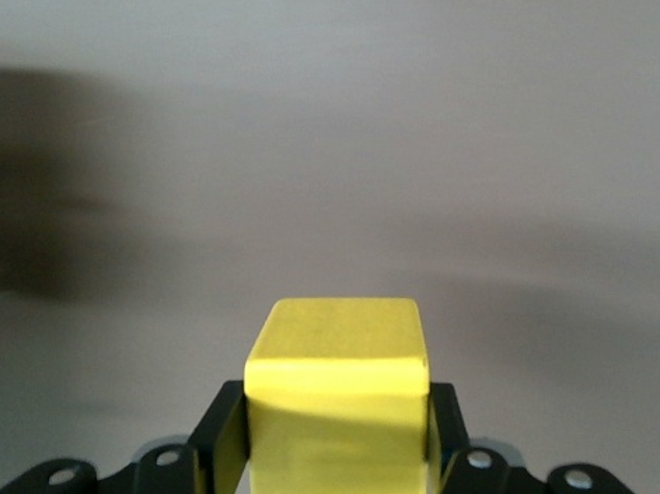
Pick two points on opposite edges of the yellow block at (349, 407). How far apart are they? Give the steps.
True size ≈ 4.8 cm
Edges: (248, 407), (426, 407)
Size in the image = 426 - 248 = 178 px
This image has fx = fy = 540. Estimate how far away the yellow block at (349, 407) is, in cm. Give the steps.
Distance from the camera = focal length * true size / size in the image = 540 * 4.8 / 178 = 14.6 cm
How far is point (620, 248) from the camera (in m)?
0.362
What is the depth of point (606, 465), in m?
0.396
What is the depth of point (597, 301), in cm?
37.1
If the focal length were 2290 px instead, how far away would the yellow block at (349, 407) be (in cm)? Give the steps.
Distance from the camera = focal length * true size / size in the image = 2290 * 4.8 / 178 = 61.8 cm
